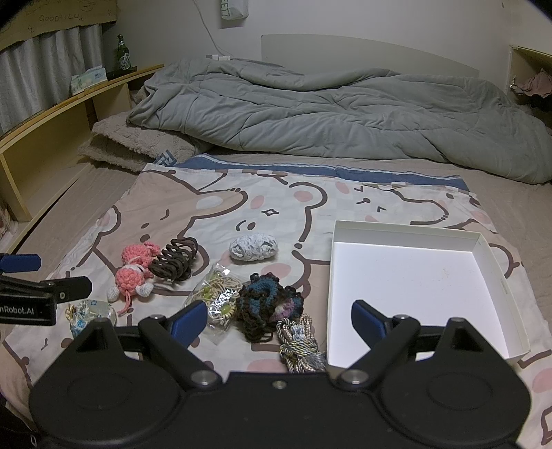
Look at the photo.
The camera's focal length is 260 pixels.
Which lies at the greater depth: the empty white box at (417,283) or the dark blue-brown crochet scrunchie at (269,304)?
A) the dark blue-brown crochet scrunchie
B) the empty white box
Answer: B
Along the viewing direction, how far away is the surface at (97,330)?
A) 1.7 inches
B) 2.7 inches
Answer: B
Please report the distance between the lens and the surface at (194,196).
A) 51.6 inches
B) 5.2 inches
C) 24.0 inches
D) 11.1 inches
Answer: C
